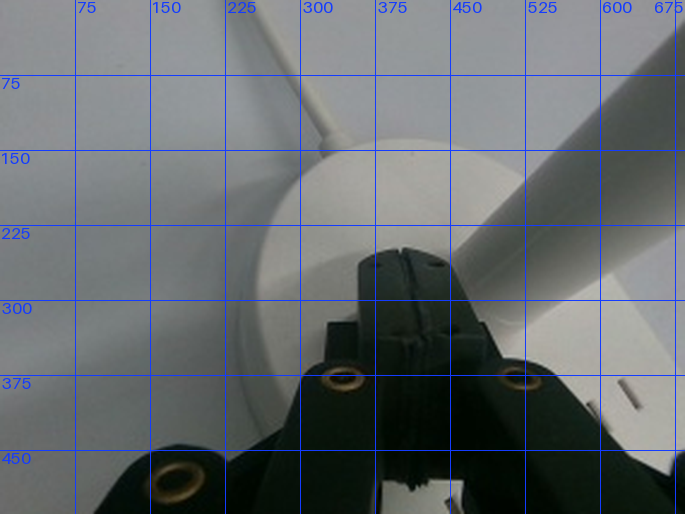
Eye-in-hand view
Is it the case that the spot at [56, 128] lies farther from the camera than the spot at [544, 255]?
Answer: Yes.
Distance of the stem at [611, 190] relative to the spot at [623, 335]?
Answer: About 74 millimetres.
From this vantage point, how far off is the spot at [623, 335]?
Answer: About 133 millimetres.
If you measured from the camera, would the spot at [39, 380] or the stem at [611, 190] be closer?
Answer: The stem at [611, 190].
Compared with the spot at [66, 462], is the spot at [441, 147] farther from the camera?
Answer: Yes.
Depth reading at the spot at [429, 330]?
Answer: About 77 millimetres.
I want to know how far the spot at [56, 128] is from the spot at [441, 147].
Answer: About 108 millimetres.
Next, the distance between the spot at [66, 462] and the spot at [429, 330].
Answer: About 87 millimetres.
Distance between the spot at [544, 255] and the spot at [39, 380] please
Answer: About 110 millimetres.
